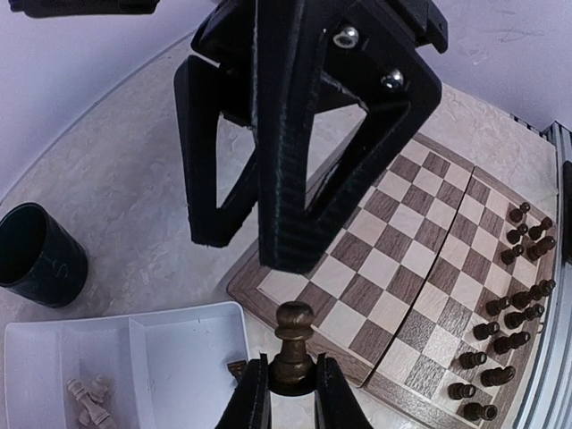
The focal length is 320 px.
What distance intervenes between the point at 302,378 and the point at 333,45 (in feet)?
0.301

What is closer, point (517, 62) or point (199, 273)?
point (199, 273)

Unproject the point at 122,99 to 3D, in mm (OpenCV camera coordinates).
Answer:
(-266, -186, 441)

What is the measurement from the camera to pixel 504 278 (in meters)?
0.268

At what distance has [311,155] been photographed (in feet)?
1.232

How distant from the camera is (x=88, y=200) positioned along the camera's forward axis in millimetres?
344

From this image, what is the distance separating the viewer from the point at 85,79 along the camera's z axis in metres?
0.425

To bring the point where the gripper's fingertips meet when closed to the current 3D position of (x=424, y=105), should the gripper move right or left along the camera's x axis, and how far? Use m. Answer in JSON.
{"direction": "right", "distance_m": 0.041}

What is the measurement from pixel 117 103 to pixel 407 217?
0.454 m

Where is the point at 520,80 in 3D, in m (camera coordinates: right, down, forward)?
(0.432, -0.248, 0.436)

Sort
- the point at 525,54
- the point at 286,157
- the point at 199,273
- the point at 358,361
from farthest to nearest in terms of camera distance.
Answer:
the point at 525,54, the point at 199,273, the point at 358,361, the point at 286,157

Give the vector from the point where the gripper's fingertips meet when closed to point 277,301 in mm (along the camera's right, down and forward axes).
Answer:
(-9, 23, 168)

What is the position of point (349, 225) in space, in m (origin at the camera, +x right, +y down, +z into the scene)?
(0.059, 0.010, 0.299)

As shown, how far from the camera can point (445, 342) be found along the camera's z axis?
23.9cm

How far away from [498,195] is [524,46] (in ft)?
1.047

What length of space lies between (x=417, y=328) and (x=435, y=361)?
1.36 inches

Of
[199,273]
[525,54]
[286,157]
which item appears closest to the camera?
[286,157]

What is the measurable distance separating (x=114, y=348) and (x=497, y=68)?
0.710 meters

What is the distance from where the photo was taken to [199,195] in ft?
0.371

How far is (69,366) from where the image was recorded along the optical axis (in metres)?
0.221

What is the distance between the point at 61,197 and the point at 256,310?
30.7 centimetres

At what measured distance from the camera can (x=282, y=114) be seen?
68mm

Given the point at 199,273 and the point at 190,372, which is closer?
the point at 190,372

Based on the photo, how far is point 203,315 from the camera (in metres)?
0.262

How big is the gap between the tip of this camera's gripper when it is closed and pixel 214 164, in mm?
78

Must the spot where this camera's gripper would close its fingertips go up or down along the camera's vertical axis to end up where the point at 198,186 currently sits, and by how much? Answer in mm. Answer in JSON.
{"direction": "up", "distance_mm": 61}

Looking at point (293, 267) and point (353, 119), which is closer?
point (293, 267)
